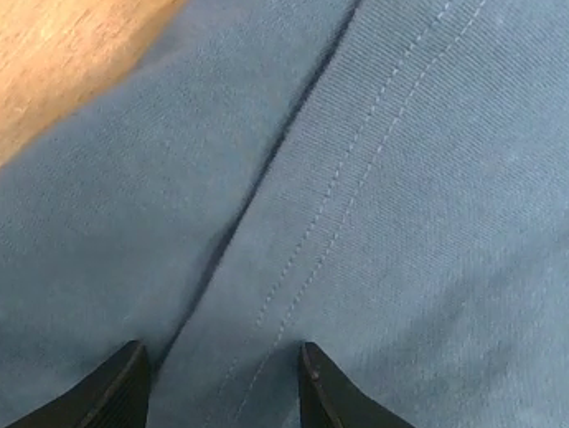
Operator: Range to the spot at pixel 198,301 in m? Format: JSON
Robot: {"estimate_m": 0.141}
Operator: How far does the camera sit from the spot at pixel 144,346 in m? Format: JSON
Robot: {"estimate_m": 0.137}
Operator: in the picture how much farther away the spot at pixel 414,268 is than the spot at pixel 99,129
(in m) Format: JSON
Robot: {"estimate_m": 0.024}
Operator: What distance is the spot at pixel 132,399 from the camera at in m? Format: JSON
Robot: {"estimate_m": 0.118}
